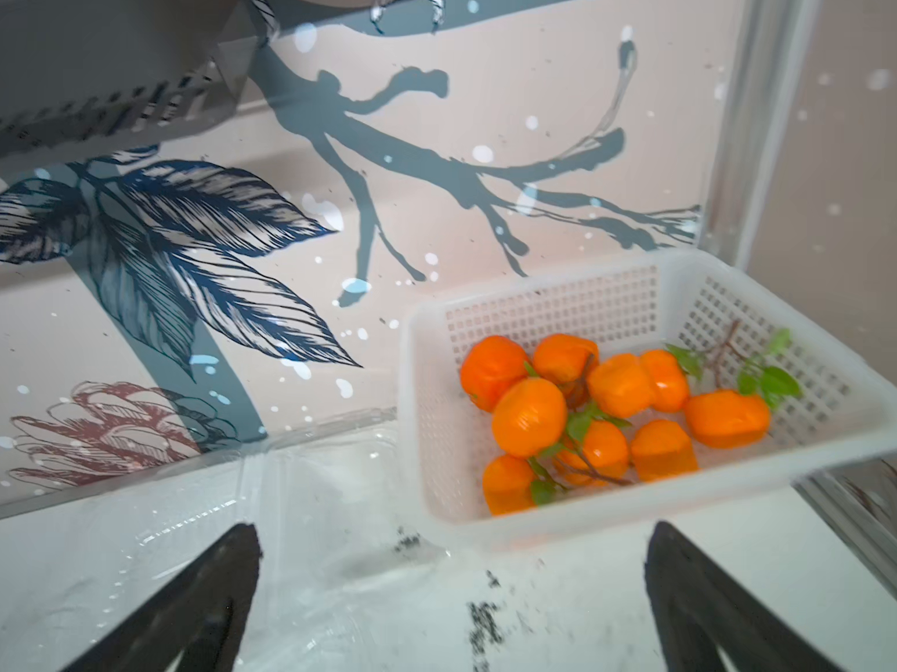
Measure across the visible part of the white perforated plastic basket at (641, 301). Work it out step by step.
True size: about 35.3 cm
Edges: (401, 430), (846, 346)
Apparent size = sqrt((846 - 401)^2 + (430 - 346)^2) = 453 px
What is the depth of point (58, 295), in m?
0.386
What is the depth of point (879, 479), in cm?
33.1
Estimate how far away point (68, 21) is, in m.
0.159
